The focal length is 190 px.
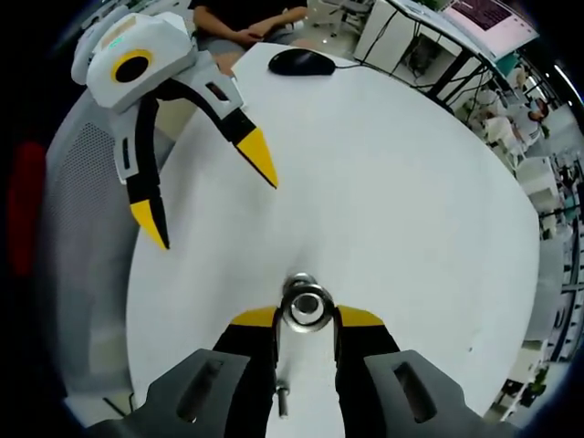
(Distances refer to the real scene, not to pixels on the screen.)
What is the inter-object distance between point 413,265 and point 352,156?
0.16 metres

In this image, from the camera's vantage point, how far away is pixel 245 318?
8.5 cm

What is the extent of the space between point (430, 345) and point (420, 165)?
0.28 meters

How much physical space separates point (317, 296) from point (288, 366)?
0.13 m

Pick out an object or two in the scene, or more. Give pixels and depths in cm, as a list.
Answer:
- washer (307, 307): 13.1 cm

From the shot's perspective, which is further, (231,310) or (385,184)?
(385,184)

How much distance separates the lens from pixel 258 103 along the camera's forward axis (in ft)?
0.77

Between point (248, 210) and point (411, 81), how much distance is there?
6.883 feet

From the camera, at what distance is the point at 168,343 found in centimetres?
16.9

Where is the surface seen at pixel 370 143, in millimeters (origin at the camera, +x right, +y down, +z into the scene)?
(99, -110, 238)

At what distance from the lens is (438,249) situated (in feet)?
0.73

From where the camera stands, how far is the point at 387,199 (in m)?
0.23

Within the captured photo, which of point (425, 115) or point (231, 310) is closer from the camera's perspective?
point (231, 310)

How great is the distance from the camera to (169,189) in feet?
0.67

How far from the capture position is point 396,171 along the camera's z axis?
0.768 feet

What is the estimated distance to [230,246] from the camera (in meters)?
0.20

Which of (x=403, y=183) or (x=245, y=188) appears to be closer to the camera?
(x=245, y=188)

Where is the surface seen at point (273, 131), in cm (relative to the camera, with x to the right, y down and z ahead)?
(-3.2, -11.7, 22.7)
